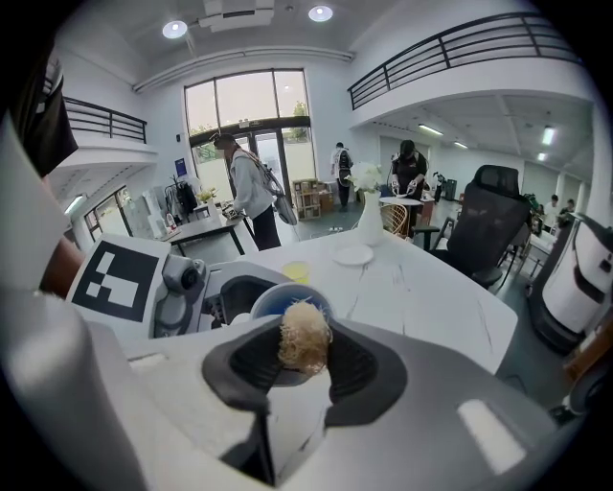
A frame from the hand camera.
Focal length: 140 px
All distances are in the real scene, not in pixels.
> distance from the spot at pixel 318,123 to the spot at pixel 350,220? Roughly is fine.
2.9 metres
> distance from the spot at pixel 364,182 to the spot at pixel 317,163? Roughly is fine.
4.0 metres
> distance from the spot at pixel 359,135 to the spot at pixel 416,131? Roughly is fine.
2.2 metres
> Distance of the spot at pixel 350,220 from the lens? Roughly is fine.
3.1 metres
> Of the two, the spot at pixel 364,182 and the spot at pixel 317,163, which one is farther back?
the spot at pixel 317,163
